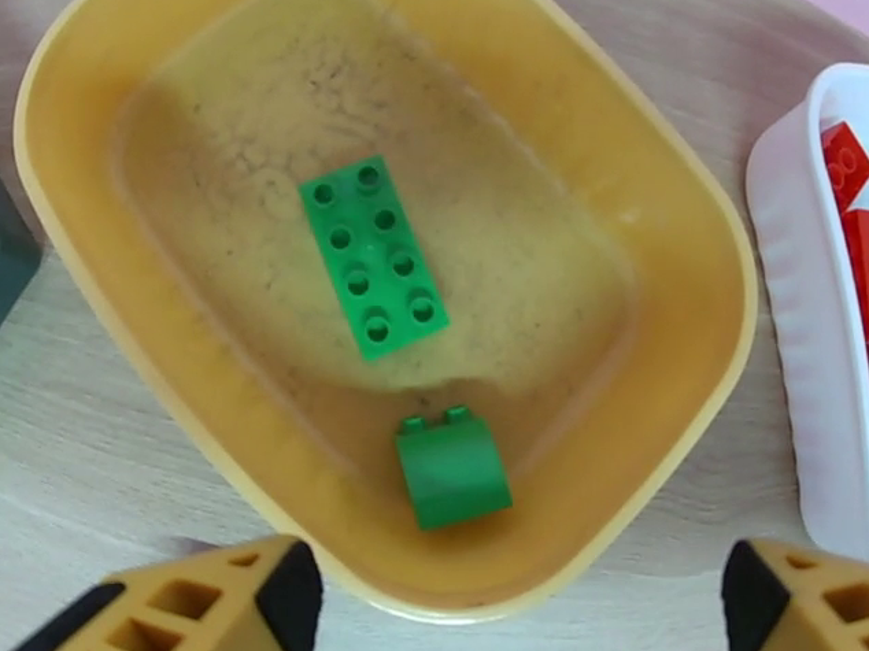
Would it be a mistake to say the green lego seen at x=384, y=285 is smaller than the yellow tray seen at x=315, y=22? Answer: No
Suppose the right arm holds the yellow tray seen at x=315, y=22 and the left arm holds the green lego seen at x=384, y=285, each across its width. Which arm has its fingers farther apart, left arm or right arm? Answer: Right arm
